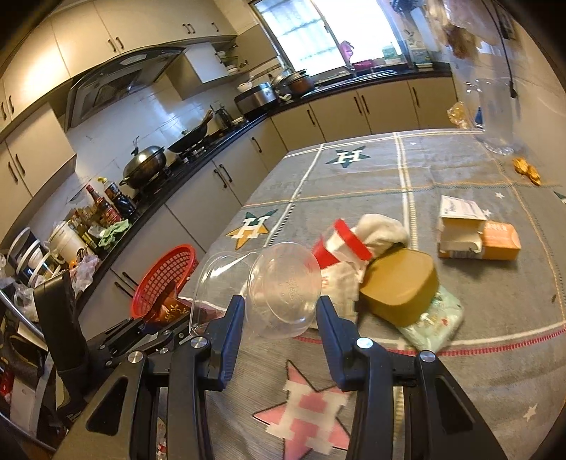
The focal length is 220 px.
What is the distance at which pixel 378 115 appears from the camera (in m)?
1.18

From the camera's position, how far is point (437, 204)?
24.1 cm

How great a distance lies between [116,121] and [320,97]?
1.46 meters

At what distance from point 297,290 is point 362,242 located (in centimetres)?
8.6

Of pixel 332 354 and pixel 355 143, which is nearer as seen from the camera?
pixel 332 354

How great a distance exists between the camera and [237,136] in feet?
4.17

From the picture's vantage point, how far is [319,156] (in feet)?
1.69

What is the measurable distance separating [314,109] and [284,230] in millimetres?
1416

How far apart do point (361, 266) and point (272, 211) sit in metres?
0.26

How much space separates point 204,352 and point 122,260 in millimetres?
901

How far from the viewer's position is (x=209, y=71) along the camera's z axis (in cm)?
127.5

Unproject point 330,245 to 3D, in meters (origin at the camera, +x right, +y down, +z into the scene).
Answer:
(0.049, 0.001, 0.204)

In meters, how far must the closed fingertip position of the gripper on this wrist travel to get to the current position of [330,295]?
0.06

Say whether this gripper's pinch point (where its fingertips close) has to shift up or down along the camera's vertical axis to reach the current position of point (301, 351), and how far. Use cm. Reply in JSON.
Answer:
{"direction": "down", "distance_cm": 6.9}

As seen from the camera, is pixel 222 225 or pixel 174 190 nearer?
pixel 174 190

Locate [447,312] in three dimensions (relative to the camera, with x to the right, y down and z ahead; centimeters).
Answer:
(14.3, 5.8, 13.7)

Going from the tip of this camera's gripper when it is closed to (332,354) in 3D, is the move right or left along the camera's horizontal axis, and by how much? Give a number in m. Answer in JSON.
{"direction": "right", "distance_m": 0.021}

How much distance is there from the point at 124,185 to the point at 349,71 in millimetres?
1896

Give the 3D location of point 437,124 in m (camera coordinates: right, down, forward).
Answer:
(1.054, -0.803, 0.992)

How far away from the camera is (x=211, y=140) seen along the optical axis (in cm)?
138.3

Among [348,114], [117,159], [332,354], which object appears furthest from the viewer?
[348,114]

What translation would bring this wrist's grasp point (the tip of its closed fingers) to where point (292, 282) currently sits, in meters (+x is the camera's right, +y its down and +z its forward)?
(0.007, -0.011, 0.013)

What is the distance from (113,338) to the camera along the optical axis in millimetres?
154

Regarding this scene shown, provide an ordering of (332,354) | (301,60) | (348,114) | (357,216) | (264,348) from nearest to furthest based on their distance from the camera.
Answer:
(332,354) → (264,348) → (357,216) → (348,114) → (301,60)

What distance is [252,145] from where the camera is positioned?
4.552 ft

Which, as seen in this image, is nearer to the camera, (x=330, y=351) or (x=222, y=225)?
(x=330, y=351)

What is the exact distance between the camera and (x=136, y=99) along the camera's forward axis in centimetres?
108.4
